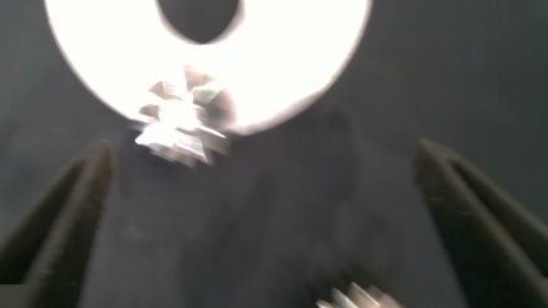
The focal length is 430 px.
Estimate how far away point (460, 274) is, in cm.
10.1
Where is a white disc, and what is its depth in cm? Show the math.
Pixel: (280, 53)
Endpoints: (54, 34), (360, 34)
Size in the image = 360 - 54 = 306 px
True size ≈ 15.0 cm
Depth = focal length × true size / size in the image = 430 × 15.0 / 306 = 21.1 cm
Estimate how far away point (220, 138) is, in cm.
22.4
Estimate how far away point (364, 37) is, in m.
0.21
